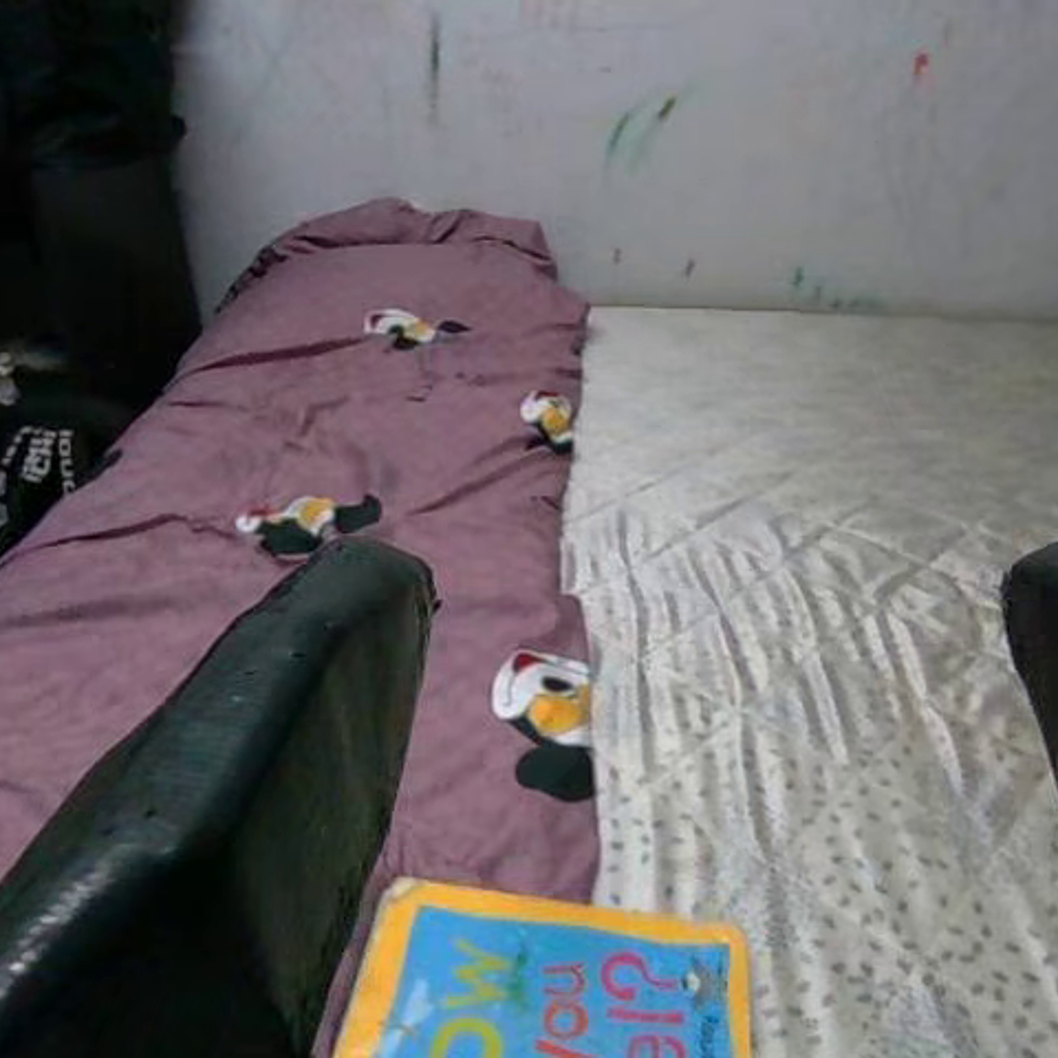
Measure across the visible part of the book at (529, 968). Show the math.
True size ≈ 18.7 cm
Edge pixels: (362, 968), (748, 968)
Apparent size = 748 − 362 = 386 px
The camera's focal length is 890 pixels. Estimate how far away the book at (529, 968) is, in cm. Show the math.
Depth = focal length × true size / apparent size = 890 × 18.7 / 386 = 43.1 cm
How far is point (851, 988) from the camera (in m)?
0.454
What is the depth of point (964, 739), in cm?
61.4
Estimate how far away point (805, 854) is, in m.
0.523
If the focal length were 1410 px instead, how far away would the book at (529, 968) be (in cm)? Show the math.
Depth = focal length × true size / apparent size = 1410 × 18.7 / 386 = 68.3 cm
